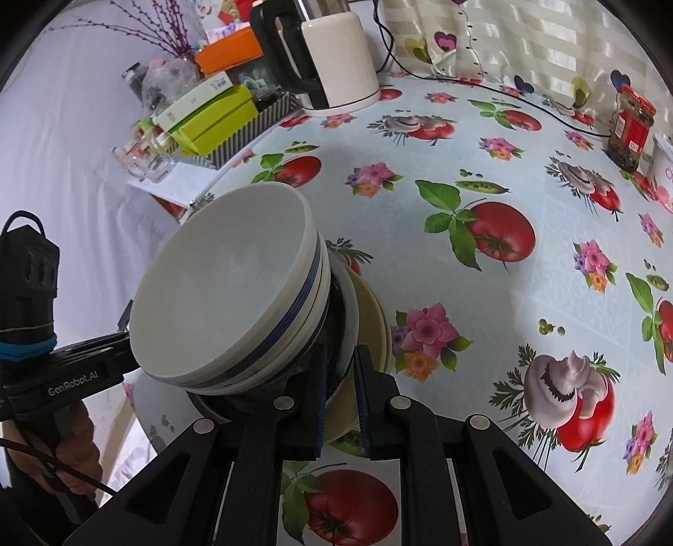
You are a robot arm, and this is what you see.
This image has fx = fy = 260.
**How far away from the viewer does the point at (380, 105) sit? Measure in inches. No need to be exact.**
approx. 14 inches

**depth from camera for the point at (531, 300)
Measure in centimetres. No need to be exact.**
approx. 16 centimetres

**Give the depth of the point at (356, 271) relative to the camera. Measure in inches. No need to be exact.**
approx. 8 inches

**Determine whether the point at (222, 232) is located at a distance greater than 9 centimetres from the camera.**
yes

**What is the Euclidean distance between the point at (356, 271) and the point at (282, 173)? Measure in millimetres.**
approx. 191 millimetres

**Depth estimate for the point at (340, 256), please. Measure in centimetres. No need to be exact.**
approx. 22 centimetres

